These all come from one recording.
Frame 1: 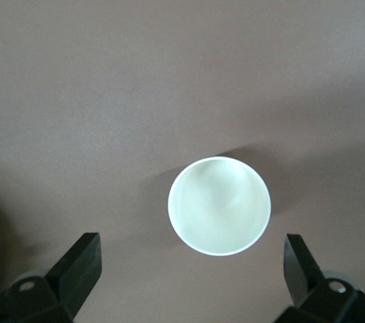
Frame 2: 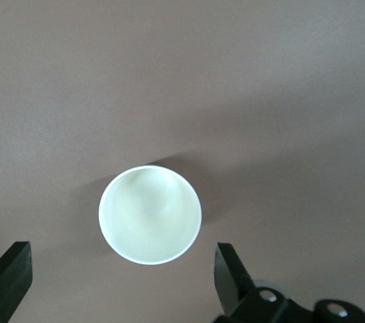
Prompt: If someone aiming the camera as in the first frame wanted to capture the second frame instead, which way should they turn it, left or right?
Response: right

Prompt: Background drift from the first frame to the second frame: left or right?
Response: left

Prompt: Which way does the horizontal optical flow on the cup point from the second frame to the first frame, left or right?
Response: right

